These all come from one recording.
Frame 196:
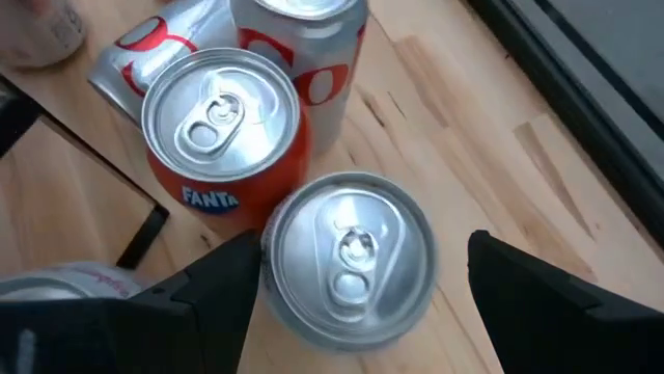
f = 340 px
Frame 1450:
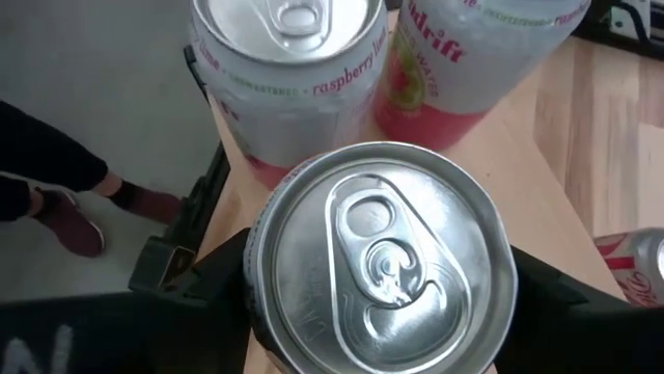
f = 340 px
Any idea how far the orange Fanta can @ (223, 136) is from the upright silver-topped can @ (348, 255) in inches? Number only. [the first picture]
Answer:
2.2
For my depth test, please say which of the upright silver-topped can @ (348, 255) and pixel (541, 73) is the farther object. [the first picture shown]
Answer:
pixel (541, 73)
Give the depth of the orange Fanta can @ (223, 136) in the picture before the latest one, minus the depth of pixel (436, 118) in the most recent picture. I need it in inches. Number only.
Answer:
-2.2
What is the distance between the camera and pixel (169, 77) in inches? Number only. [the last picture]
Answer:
50.8
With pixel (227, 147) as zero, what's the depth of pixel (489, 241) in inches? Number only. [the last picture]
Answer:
-5.1
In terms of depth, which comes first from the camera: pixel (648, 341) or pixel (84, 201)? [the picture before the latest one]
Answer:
pixel (648, 341)
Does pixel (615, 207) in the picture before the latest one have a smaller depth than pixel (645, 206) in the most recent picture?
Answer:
yep
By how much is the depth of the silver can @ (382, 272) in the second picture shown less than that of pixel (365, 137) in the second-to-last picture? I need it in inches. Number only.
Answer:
5.8
